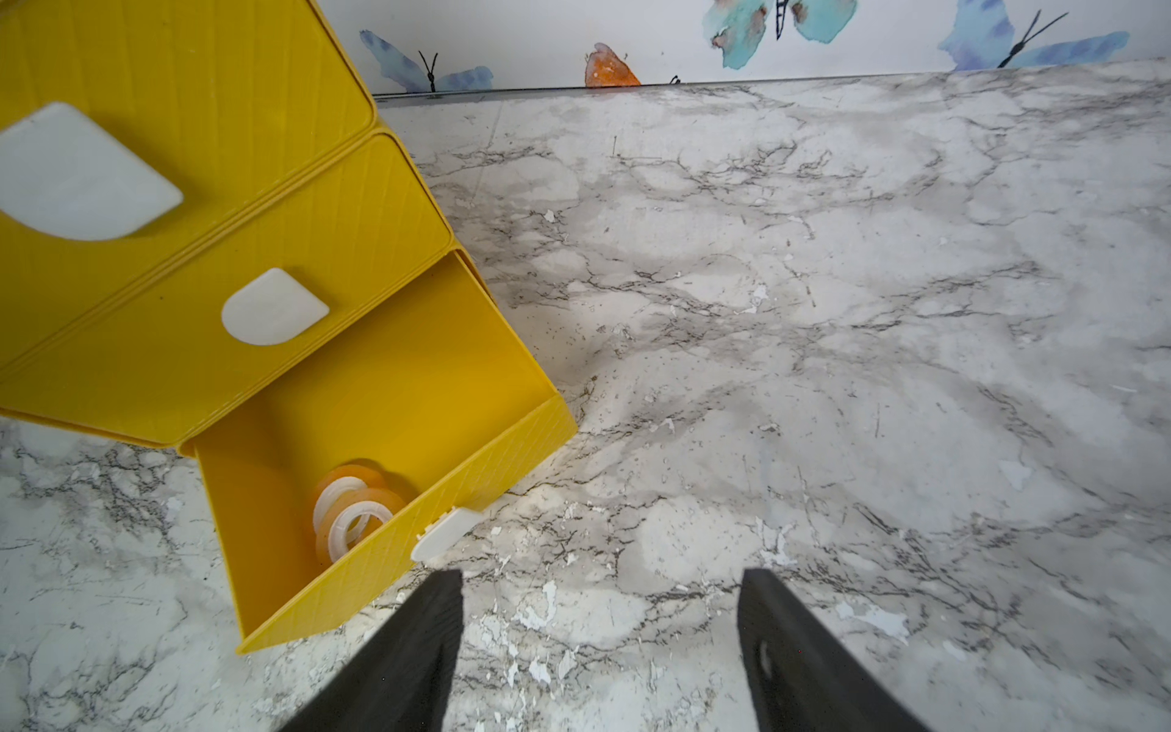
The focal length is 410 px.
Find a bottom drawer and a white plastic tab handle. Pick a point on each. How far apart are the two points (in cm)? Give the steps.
Bottom drawer: at (429, 394), depth ≈ 29.3 cm
White plastic tab handle: at (270, 311), depth ≈ 19.4 cm
Difference in the image plane ≈ 5.7 cm
Depth difference = 29.3 − 19.4 = 9.9 cm
Distance = √(difference in the image plane² + depth difference²) = √(5.7² + 9.9²) = 11.4 cm
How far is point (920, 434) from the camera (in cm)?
23.9
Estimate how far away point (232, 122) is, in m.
0.145
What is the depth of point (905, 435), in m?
0.240
